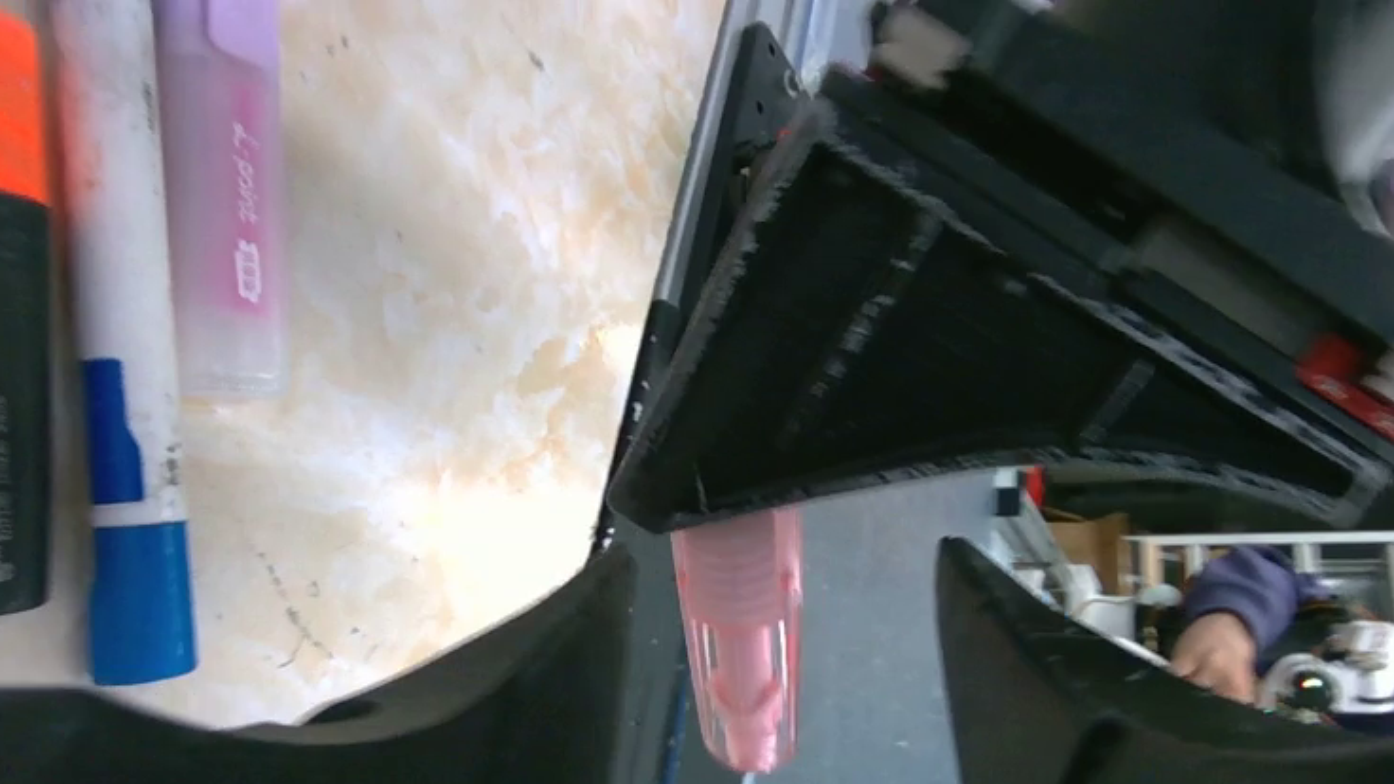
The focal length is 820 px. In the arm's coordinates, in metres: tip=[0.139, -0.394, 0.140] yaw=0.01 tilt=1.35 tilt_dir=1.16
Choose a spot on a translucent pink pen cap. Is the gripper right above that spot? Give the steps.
Translucent pink pen cap: pixel (739, 557)
Where the gripper would land: (716, 562)
Gap right in the image ≈ 0.004 m
Gap up in the image ≈ 0.001 m
Image right, in the arm's axes = (cos(yaw), sin(yaw)) = (cos(0.01), sin(0.01)) = (1.000, 0.010)
Image up, in the arm's axes = (-sin(yaw), cos(yaw)) = (-0.010, 1.000)
Move = gap right × image right + gap up × image up = 0.004 × (1.000, 0.010) + 0.001 × (-0.010, 1.000) = (0.004, 0.001) m
Goal = tip + move = (0.139, -0.394) + (0.004, 0.001) = (0.143, -0.393) m
Distance to move = √(0.004² + 0.001²) = 0.004 m
Lined up (within 0.02 m)? 0.004 < 0.02, so yes
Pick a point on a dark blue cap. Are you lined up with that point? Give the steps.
Dark blue cap: pixel (142, 633)
Where the gripper would land: (716, 562)
Gap right in the image ≈ -0.052 m
Gap up in the image ≈ -0.013 m
Image right, in the arm's axes = (cos(yaw), sin(yaw)) = (cos(0.01), sin(0.01)) = (1.000, 0.010)
Image up, in the arm's axes = (-sin(yaw), cos(yaw)) = (-0.010, 1.000)
Move = gap right × image right + gap up × image up = -0.052 × (1.000, 0.010) + (-0.013) × (-0.010, 1.000) = (-0.052, -0.014) m
Goal = tip + move = (0.139, -0.394) + (-0.052, -0.014) = (0.087, -0.408) m
Distance to move = √((-0.052)² + (-0.014)²) = 0.054 m
Lined up (within 0.02 m)? 0.054 ≥ 0.02, so no
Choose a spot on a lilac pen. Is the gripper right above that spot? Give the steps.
Lilac pen: pixel (216, 36)
Where the gripper would land: (716, 562)
Gap right in the image ≈ -0.061 m
Gap up in the image ≈ 0.111 m
Image right, in the arm's axes = (cos(yaw), sin(yaw)) = (cos(0.01), sin(0.01)) = (1.000, 0.010)
Image up, in the arm's axes = (-sin(yaw), cos(yaw)) = (-0.010, 1.000)
Move = gap right × image right + gap up × image up = -0.061 × (1.000, 0.010) + 0.111 × (-0.010, 1.000) = (-0.062, 0.110) m
Goal = tip + move = (0.139, -0.394) + (-0.062, 0.110) = (0.077, -0.284) m
Distance to move = √((-0.062)² + 0.110²) = 0.126 m
Lined up (within 0.02 m)? 0.126 ≥ 0.02, so no
